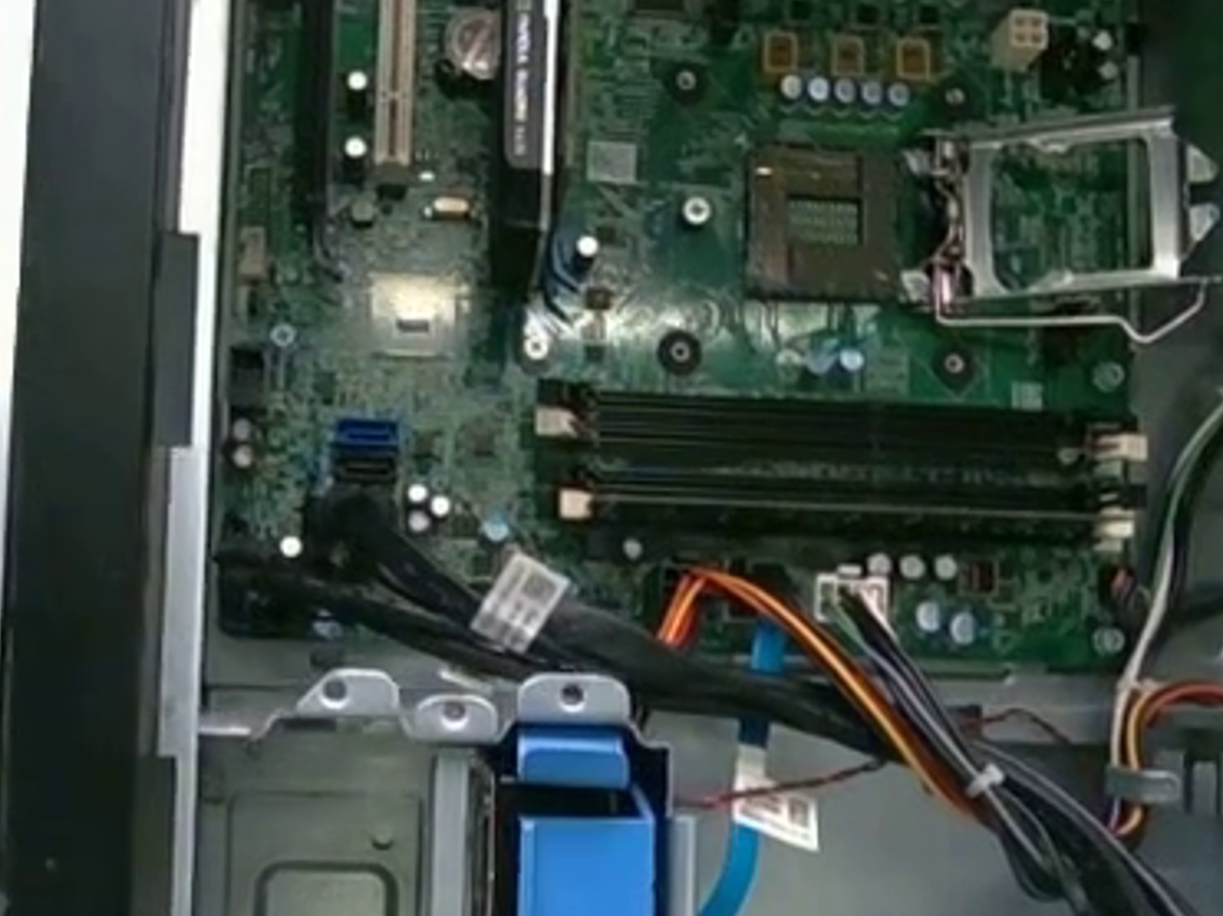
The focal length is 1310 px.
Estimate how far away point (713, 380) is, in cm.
35.0
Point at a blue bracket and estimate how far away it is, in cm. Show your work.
Pixel: (585, 871)
Edge pixels: (519, 859), (657, 859)
Apparent size = 657 - 519 = 138 px
True size ≈ 2.2 cm
Depth = focal length * true size / apparent size = 1310 * 2.2 / 138 = 20.9 cm
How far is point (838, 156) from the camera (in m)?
0.351
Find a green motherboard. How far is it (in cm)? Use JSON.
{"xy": [637, 360], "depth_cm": 34.9}
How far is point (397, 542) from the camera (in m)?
0.285
